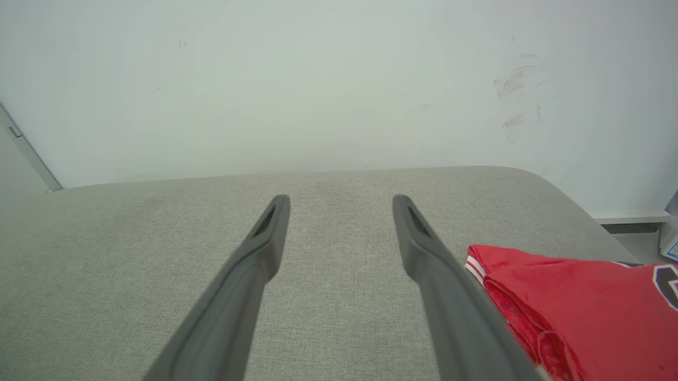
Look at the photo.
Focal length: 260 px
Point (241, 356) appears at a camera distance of 63 millimetres.
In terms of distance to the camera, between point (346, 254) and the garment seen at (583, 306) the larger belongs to point (346, 254).
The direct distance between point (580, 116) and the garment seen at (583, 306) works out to 592 millimetres.
